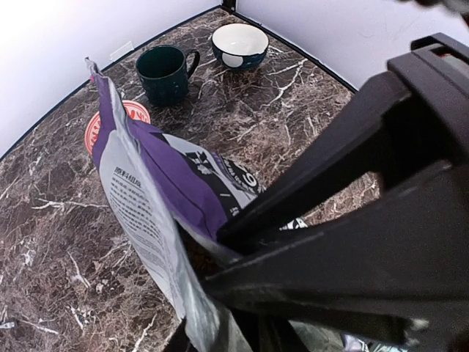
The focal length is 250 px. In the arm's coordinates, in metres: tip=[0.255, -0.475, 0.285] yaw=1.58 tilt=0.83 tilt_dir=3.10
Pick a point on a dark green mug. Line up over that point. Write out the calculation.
Dark green mug: at (162, 66)
Going straight down, the gripper lands at: (234, 310)
Error right in the image ≈ -0.115 m
Error up in the image ≈ 0.378 m
Image right, in the arm's axes = (cos(yaw), sin(yaw)) = (cos(1.58), sin(1.58)) = (-0.009, 1.000)
Image up, in the arm's axes = (-sin(yaw), cos(yaw)) = (-1.000, -0.009)
Move = error right × image right + error up × image up = -0.115 × (-0.009, 1.000) + 0.378 × (-1.000, -0.009) = (-0.377, -0.118) m
New position = tip + move = (0.255, -0.475) + (-0.377, -0.118) = (-0.122, -0.593) m
Length of the move = √((-0.377)² + (-0.118)²) = 0.395 m
Lined up before the move (within 0.02 m)? 0.395 ≥ 0.02, so no
